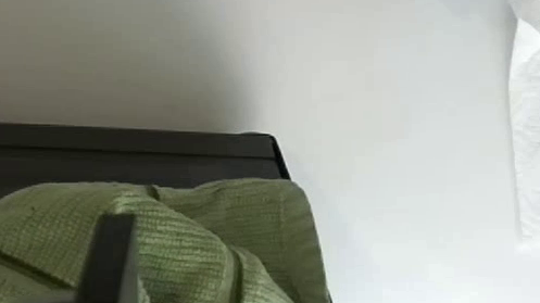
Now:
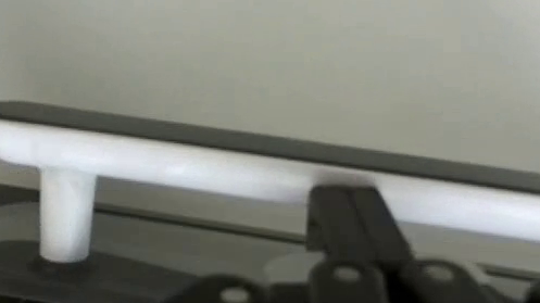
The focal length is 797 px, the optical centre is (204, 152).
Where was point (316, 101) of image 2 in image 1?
out of view
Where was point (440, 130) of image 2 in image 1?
[85, 29]
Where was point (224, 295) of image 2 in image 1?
on the gripper
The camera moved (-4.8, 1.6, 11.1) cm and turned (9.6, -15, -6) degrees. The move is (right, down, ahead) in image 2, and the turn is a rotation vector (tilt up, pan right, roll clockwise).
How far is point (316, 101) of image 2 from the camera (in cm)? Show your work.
In image 1: out of view, so can't triangulate
Depth by eye: about 36.1 cm
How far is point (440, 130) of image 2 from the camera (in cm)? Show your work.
In image 1: (85, 29)
Lens distortion: small
Corrected for the turn = (85, 29) rotated by (-9.6, 15, 6) degrees = (302, 164)
Disparity in x = 302 - 440 = -138 px
Pixels from centre = 302 - 204 = 98 px
Depth = (focal length * move right - pixels from centre * move ahead) / disparity = (797 * (-4.8) - 98 * 11.1) / (-138) = (-3825.6 - 1087.8) / (-138) = -4913.4 / (-138) = 35.6 cm
